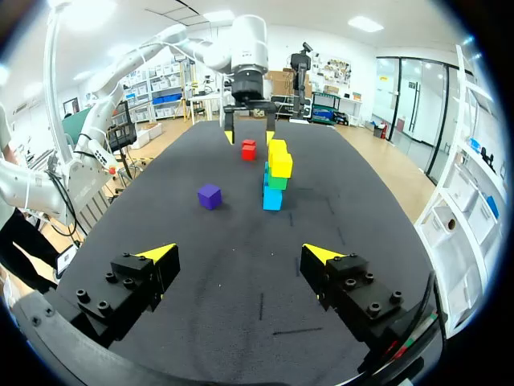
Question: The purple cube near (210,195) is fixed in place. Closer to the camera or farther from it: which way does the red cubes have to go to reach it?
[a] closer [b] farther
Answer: [a]

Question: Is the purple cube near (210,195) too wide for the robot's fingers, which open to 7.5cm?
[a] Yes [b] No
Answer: [b]

